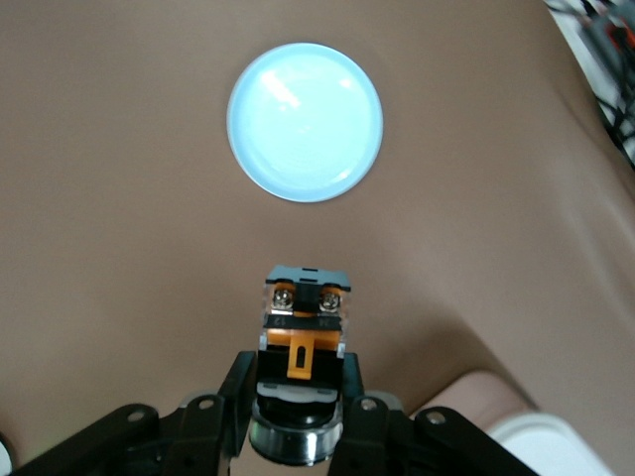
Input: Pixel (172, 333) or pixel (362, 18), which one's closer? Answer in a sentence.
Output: Pretty sure it's pixel (362, 18).
